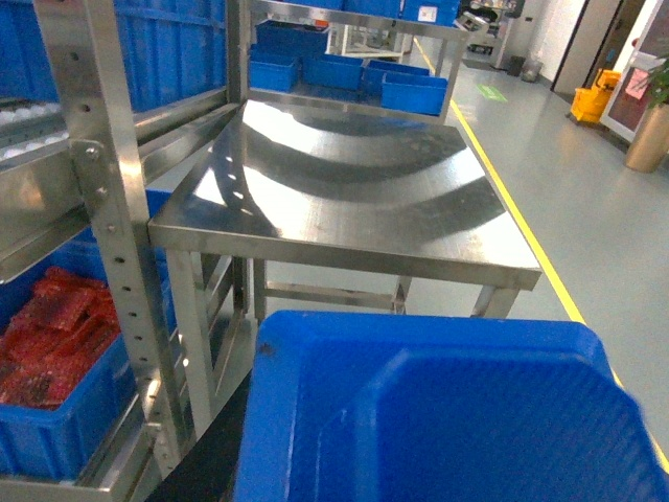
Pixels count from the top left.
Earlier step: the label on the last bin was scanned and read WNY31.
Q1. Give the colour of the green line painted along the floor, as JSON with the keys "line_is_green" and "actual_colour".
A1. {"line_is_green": false, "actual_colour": "yellow"}

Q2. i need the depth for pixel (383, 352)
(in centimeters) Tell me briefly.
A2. 12.2 centimeters from the camera.

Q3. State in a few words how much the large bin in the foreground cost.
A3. Can't tell from the photo

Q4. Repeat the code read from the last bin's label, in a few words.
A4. WNY31

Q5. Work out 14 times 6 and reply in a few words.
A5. 84

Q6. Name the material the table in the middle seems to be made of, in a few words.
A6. Shiny metal, likely stainless steel

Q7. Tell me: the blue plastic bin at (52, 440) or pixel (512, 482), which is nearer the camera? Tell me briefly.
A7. Pixel (512, 482), it seems.

